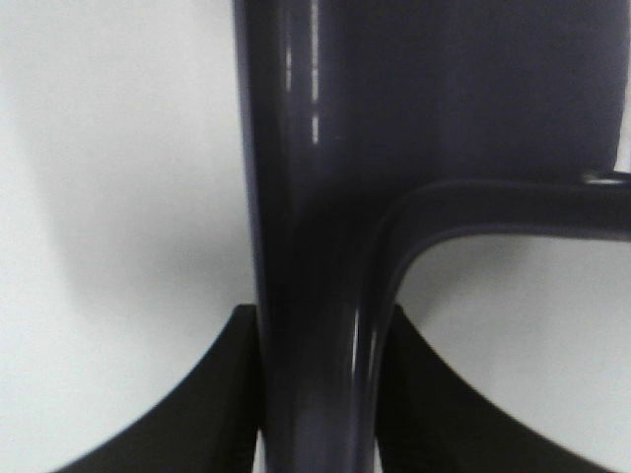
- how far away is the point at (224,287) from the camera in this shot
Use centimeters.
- 12.7 cm
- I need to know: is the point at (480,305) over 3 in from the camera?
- yep
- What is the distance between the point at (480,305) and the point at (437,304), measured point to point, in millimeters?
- 11 mm
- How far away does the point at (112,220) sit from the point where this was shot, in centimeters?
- 12.4 cm
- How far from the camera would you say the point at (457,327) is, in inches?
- 5.0 in
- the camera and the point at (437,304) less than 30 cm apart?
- yep
